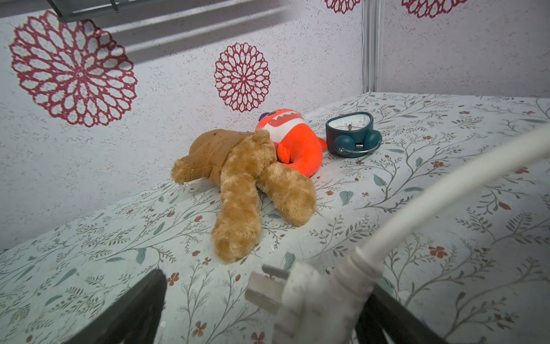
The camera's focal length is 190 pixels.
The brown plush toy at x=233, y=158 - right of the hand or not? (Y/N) N.
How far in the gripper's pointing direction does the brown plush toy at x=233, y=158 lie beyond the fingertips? 19.2 centimetres.
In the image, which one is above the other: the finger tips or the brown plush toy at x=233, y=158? The brown plush toy at x=233, y=158.
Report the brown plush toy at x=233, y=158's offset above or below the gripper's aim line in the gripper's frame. 2.3 centimetres down.
